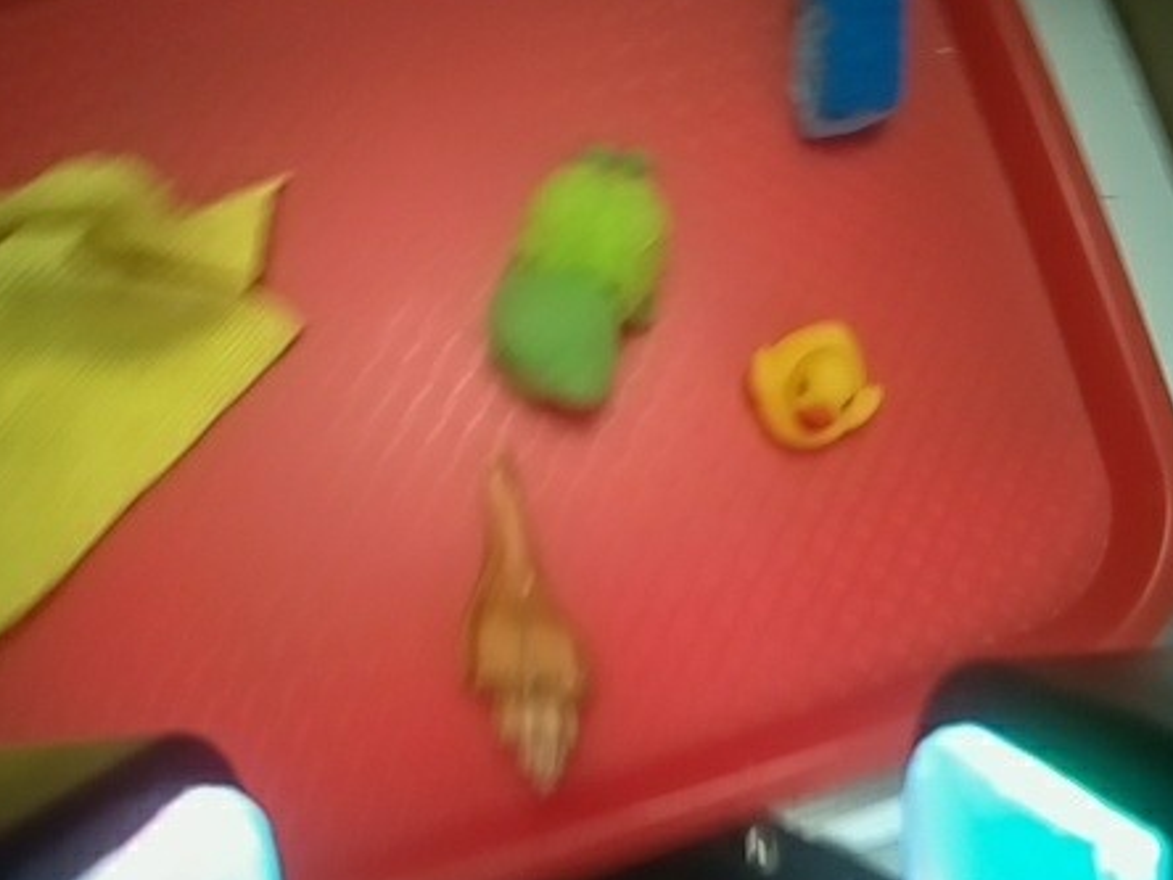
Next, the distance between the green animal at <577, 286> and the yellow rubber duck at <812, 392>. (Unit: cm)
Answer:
7.0 centimeters
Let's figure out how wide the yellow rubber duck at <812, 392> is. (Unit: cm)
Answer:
3.1 centimeters
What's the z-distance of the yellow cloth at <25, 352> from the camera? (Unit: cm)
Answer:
22.7 centimeters
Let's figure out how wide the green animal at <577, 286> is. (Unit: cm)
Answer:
3.8 centimeters
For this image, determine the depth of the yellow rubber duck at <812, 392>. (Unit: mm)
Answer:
233 millimeters
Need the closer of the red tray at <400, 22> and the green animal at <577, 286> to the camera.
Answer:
The green animal
